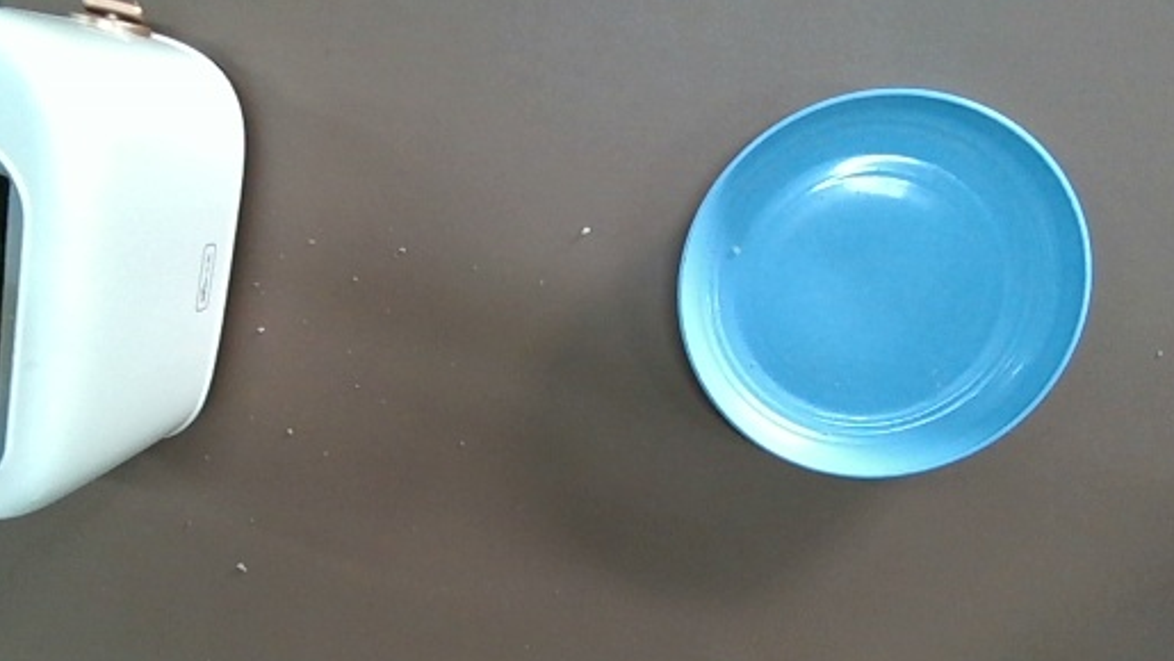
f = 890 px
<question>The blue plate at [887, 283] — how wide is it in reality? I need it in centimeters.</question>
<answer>19.9 cm.</answer>
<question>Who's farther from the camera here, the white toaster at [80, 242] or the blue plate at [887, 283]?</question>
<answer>The blue plate.</answer>
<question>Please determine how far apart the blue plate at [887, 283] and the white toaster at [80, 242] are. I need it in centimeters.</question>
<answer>38.8 cm.</answer>
